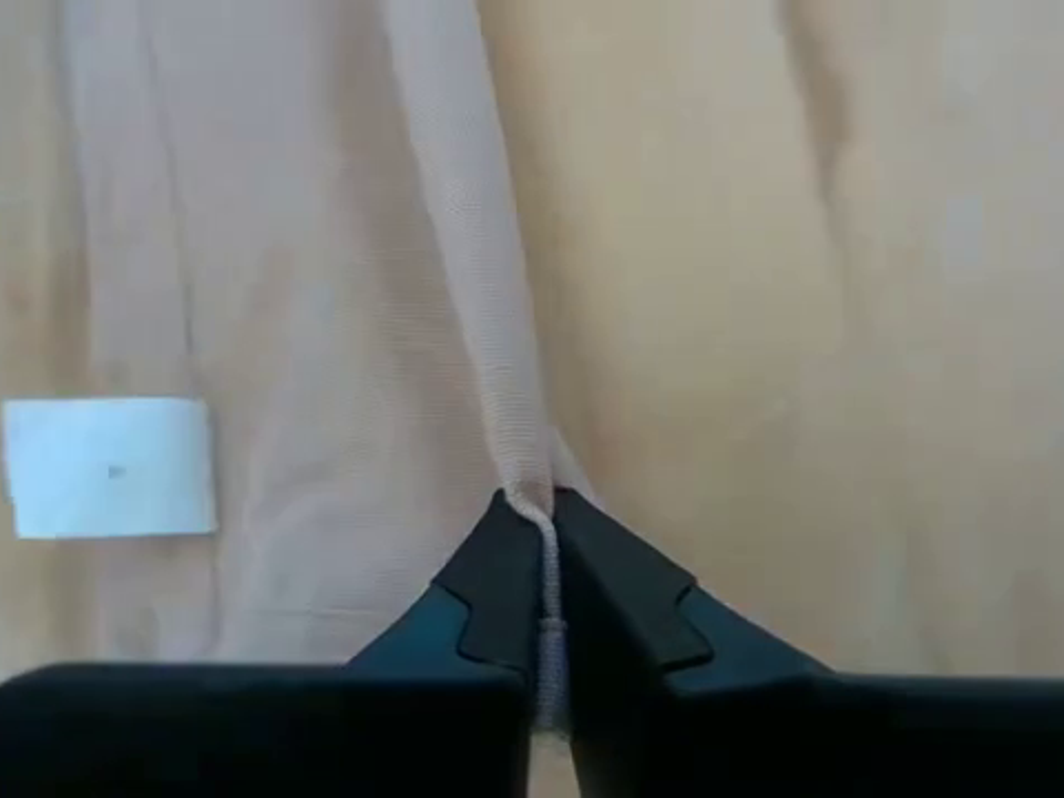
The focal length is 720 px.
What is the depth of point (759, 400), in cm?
11.4
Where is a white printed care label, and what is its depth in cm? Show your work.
Position in the image: (107, 457)
Endpoints: (108, 400), (110, 537)
Size in pixels = sqrt((110 - 108)**2 + (537 - 400)**2) = 137 px
True size ~ 3.1 cm
Distance from the camera = focal length * true size / size in pixels = 720 * 3.1 / 137 = 16.3 cm
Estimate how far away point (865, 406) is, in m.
0.11
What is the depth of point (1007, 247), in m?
0.10
